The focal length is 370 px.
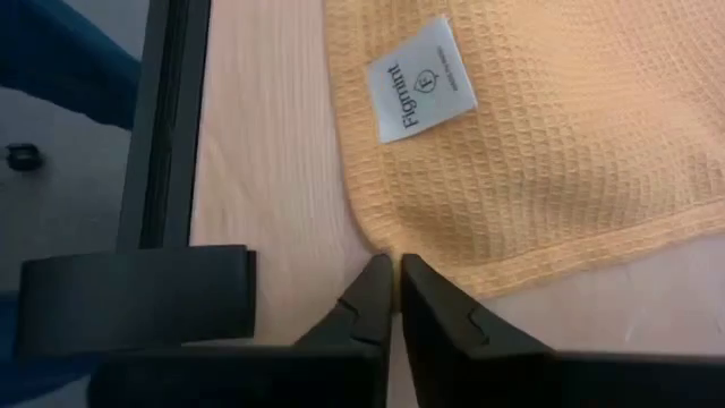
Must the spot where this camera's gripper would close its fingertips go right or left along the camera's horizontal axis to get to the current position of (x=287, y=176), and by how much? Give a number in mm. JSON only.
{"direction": "left", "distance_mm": 33}

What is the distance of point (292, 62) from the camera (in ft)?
0.381

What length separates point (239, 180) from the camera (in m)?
0.106

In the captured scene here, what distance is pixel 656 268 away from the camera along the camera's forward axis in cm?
12.0

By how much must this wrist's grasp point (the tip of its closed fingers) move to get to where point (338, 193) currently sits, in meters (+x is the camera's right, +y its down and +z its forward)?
(-0.018, -0.022, 0.001)

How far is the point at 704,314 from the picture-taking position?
0.118 meters

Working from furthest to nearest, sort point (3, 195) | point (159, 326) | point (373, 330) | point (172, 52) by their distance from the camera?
point (3, 195) → point (172, 52) → point (159, 326) → point (373, 330)

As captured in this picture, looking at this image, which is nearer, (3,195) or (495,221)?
(495,221)

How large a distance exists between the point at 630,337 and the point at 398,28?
4.81 inches

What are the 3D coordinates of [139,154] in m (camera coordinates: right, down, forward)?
(-0.064, -0.015, 0.104)

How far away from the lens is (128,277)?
93 millimetres

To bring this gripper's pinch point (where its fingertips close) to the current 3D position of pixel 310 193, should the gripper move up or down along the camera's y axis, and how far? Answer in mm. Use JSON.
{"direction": "up", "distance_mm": 22}

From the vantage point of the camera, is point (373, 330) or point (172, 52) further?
point (172, 52)

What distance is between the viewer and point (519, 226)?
0.110 meters

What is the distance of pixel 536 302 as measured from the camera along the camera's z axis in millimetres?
112

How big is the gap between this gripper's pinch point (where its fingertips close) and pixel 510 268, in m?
0.033

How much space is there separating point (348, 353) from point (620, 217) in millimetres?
113

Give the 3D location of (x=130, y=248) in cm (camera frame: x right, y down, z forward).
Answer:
(-6.3, 1.2, 9.9)

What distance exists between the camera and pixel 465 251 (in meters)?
0.110

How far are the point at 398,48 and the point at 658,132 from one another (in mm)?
87

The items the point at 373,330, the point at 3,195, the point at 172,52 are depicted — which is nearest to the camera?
the point at 373,330

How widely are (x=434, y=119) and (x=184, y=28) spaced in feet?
0.271

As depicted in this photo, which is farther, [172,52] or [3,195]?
[3,195]

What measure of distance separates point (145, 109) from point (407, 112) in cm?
7.8

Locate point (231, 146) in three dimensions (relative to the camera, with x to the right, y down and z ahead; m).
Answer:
(-0.039, -0.017, 0.108)

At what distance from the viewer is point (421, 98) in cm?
11.1
